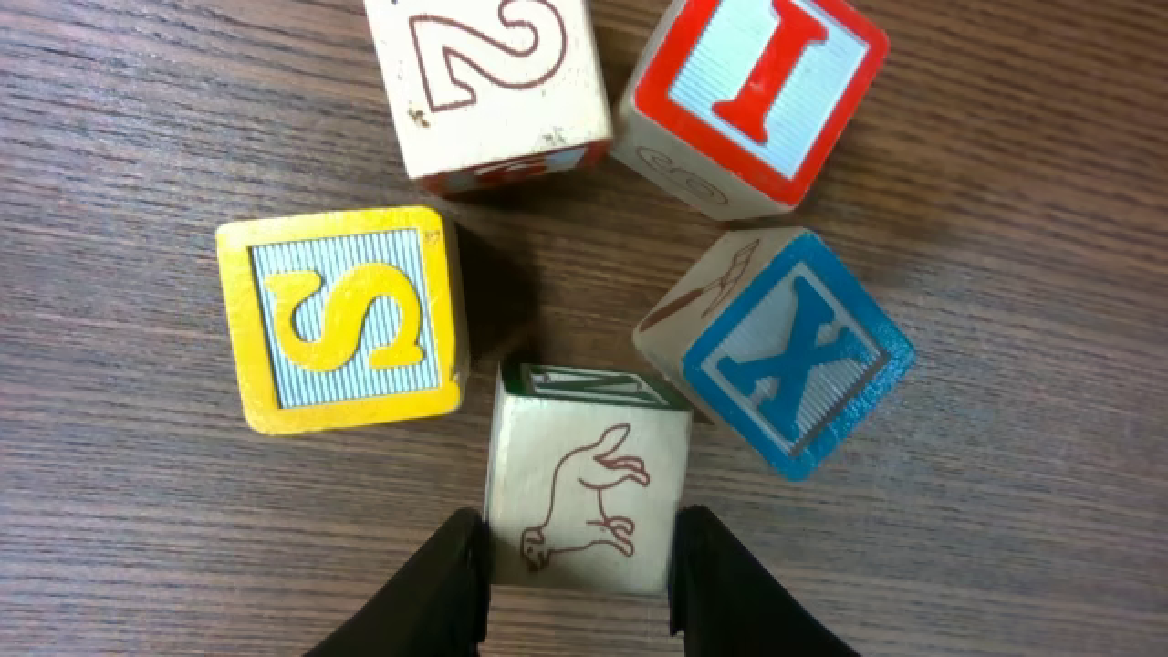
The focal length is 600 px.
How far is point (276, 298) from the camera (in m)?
0.080
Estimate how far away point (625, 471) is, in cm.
9.1
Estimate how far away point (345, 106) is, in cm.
10.6
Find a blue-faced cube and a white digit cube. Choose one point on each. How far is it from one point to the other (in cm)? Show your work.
Blue-faced cube: pixel (769, 336), depth ≈ 9.0 cm
White digit cube: pixel (488, 62), depth ≈ 7.9 cm
Offset across the image ≈ 5.5 cm
Depth offset = 9.0 - 7.9 = 1.1 cm
Total distance = √(offset across the image² + depth offset²) = √(5.5² + 1.1²) = 5.6 cm
